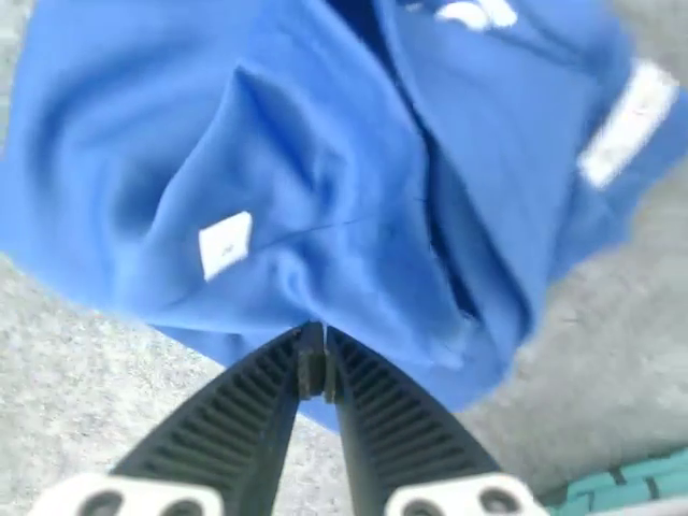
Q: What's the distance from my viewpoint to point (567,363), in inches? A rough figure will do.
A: 7 in
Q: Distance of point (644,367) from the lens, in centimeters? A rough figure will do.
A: 19 cm
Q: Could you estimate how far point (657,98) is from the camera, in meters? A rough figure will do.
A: 0.13 m
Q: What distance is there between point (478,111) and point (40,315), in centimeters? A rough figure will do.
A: 17 cm
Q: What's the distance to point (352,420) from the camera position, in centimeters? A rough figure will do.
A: 10 cm
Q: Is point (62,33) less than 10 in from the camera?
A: yes
